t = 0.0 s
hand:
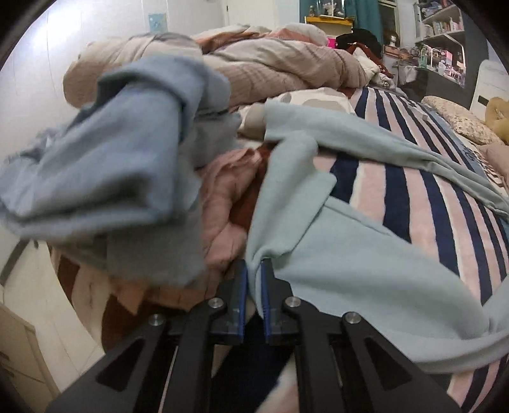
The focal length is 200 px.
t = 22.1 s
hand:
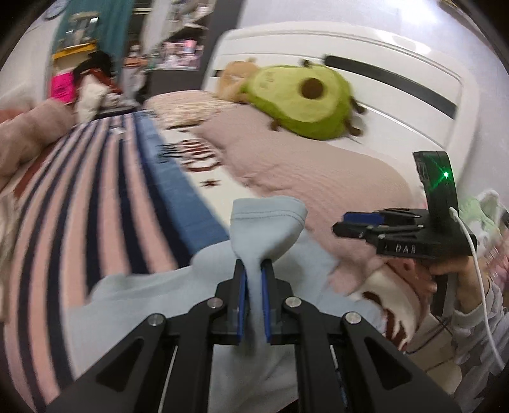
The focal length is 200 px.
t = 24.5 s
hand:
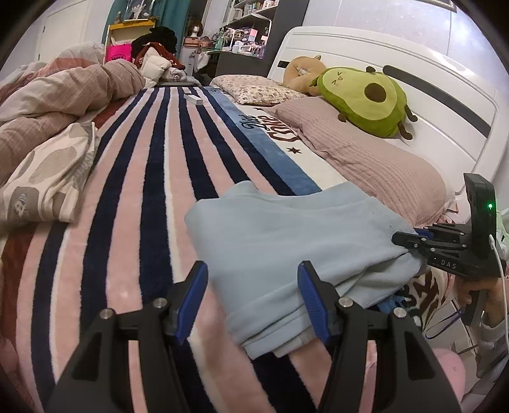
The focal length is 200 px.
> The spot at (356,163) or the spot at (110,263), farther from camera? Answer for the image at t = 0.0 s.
The spot at (356,163) is more distant.
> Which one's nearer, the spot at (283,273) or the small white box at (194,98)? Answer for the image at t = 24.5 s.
The spot at (283,273) is closer.
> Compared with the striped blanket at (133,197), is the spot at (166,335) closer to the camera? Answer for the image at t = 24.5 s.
Yes
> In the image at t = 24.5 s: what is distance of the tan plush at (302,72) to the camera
The tan plush at (302,72) sits about 33.3 inches away.
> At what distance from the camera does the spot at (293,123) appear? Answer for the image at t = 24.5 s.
Maybe 23.0 inches.
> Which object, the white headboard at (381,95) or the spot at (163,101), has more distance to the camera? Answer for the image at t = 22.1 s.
The spot at (163,101) is further away.
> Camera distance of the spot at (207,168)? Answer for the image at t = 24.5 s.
Close to 12.7 inches.
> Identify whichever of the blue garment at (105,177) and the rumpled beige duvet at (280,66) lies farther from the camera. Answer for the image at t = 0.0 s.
The rumpled beige duvet is further away.
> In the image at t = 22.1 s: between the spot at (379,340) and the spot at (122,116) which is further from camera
The spot at (122,116) lies farther out.
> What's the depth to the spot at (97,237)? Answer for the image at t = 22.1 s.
The camera is 8.9 inches from the spot at (97,237).
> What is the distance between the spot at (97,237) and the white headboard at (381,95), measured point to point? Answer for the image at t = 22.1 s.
Around 32.4 inches.
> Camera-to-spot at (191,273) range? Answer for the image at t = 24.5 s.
About 4.0 inches from the camera.
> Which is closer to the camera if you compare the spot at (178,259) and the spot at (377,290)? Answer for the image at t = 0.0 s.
Should be the spot at (178,259).
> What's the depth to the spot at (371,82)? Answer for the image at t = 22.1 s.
18.2 inches from the camera.
